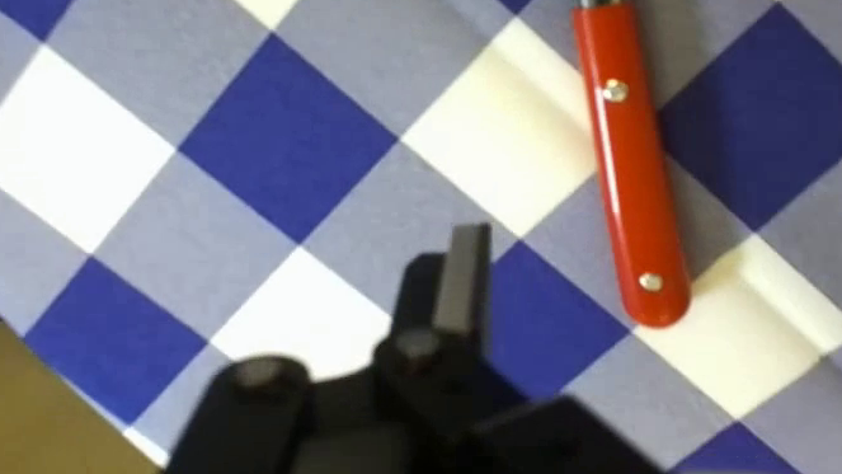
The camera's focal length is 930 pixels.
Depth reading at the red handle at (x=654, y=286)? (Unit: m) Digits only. 0.24
